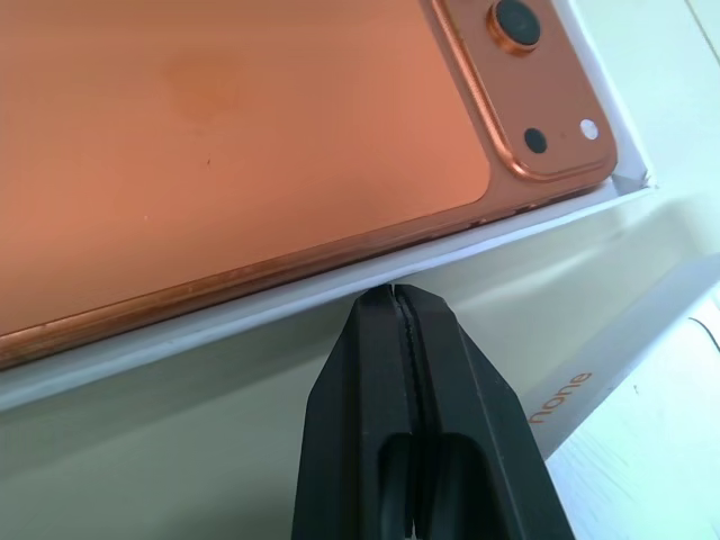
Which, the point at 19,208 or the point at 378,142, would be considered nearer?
the point at 19,208

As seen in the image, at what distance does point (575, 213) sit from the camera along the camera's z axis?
0.119 m

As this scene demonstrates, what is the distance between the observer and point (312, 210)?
86 millimetres

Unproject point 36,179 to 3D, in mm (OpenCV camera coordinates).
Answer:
(-53, -15, 74)

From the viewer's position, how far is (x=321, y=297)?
83 mm

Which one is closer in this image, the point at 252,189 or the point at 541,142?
the point at 252,189

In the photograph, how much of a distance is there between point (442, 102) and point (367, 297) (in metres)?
0.054

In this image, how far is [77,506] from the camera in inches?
3.21

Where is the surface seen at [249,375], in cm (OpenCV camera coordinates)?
(-2.2, 2.2, 9.4)

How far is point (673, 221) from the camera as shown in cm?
16.5

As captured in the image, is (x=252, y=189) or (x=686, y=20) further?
(x=686, y=20)

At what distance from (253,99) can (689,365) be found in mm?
154

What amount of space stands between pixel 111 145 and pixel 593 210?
12.0 cm

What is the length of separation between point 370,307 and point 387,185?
0.093 ft

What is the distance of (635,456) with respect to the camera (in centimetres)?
12.1

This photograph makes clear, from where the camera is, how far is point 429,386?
0.064 metres

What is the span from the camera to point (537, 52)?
0.120 m

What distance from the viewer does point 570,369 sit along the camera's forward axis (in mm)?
125

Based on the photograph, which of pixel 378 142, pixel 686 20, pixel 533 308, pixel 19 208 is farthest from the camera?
pixel 686 20

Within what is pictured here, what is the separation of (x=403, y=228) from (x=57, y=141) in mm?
65

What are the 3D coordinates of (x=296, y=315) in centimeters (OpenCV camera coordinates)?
(-1.3, 1.0, 9.7)

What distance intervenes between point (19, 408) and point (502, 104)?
124 mm

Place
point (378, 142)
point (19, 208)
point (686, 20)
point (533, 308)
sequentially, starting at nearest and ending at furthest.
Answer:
point (19, 208), point (378, 142), point (533, 308), point (686, 20)
